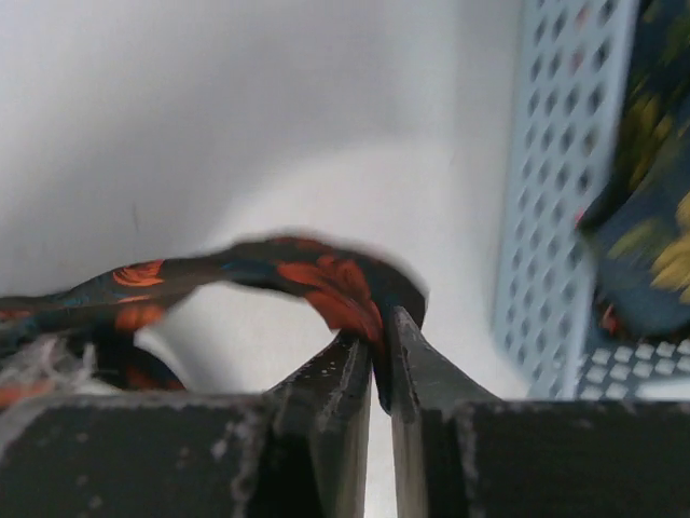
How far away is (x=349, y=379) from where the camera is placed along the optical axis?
9.3cm

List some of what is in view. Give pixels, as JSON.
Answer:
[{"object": "black tie", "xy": [334, 286]}, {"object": "blue mesh basket", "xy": [555, 162]}]

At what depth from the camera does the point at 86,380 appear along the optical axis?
20.3cm

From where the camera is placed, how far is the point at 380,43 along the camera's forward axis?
0.209 m

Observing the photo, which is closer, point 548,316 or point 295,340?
point 548,316

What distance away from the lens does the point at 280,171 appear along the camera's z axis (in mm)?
219

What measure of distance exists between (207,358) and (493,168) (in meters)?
0.176

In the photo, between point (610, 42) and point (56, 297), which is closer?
point (610, 42)

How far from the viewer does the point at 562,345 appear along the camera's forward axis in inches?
7.47

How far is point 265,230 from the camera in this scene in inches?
8.89

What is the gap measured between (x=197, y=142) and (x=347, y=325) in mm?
124

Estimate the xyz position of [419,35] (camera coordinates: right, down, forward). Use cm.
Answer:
(3.5, -10.3, 21.1)

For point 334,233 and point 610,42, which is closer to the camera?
point 610,42

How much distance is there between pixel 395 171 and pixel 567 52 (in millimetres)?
90

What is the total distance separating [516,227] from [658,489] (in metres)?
0.214

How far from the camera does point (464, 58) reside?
21.8 centimetres

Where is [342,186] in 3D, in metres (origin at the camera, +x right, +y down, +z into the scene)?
(-0.001, -0.035, 0.226)

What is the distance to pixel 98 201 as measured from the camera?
0.689 ft
